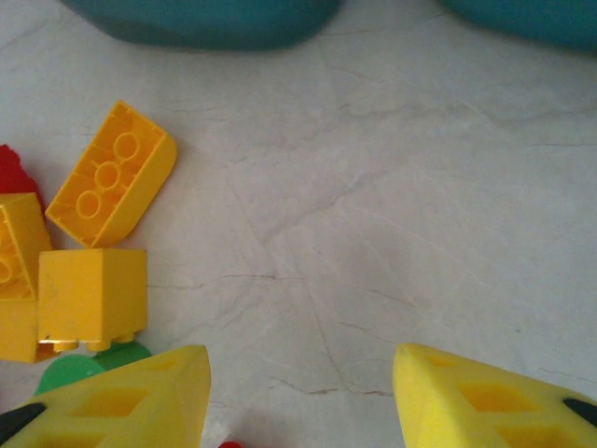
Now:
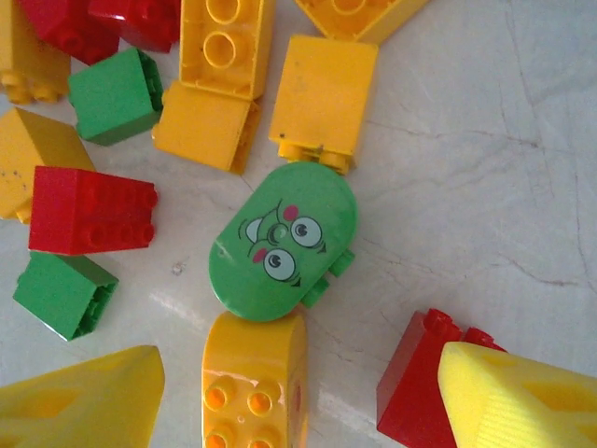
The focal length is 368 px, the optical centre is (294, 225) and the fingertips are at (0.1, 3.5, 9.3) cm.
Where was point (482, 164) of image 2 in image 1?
[239, 302]
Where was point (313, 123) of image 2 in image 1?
[68, 321]
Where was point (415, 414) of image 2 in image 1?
out of view
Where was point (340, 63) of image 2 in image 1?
[77, 268]
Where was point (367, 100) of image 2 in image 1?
[105, 292]
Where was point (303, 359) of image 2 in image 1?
out of view
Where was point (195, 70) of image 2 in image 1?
out of view
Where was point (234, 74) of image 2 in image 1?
[16, 284]
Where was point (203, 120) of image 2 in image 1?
[4, 324]
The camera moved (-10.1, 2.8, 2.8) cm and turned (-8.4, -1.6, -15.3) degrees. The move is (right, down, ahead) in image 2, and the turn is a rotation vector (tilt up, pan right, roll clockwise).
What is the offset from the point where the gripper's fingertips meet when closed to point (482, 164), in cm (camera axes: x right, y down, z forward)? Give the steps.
Match in image 1: (239, 302)
Lens distortion: small
Corrected for the turn = (239, 302) rotated by (8.4, 1.6, 15.3) degrees = (239, 232)
Parallax in x = 239 - 482 = -243 px
Pixels from centre = 239 - 294 = -55 px
Depth = (focal length * move right - pixels from centre * move ahead) / parallax = (368 * (-10.1) - (-55) * 2.8) / (-243) = (-3716.8 - (-154)) / (-243) = -3562.8 / (-243) = 14.7 cm
Right of the camera = (x - centre x) * depth / focal length = (482 - 294) * 14.7 / 368 = 7.5 cm
Down from the camera = (y - centre y) * depth / focal length = (164 - 225) * 14.7 / 368 = -2.4 cm
From the fingertips = (right, down, depth) - fingertips = (7.5, -2.4, 14.7) - (0.1, 3.5, 9.3) = (7.4, -5.9, 5.4) cm
Between the fingers? no
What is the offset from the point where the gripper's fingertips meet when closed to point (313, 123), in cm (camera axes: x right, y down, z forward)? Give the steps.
Match in image 1: (68, 321)
Lens distortion: small
Corrected for the turn = (68, 321) rotated by (8.4, 1.6, 15.3) degrees = (75, 206)
Parallax in x = 75 - 313 = -238 px
Pixels from centre = 75 - 294 = -219 px
Depth = (focal length * move right - pixels from centre * move ahead) / parallax = (368 * (-10.1) - (-219) * 2.8) / (-238) = (-3716.8 - (-613.2)) / (-238) = -3103.6 / (-238) = 13.0 cm
Right of the camera = (x - centre x) * depth / focal length = (313 - 294) * 13.0 / 368 = 0.7 cm
Down from the camera = (y - centre y) * depth / focal length = (123 - 225) * 13.0 / 368 = -3.6 cm
From the fingertips = (right, down, depth) - fingertips = (0.7, -3.6, 13.0) - (0.1, 3.5, 9.3) = (0.6, -7.1, 3.7) cm
Between the fingers? no
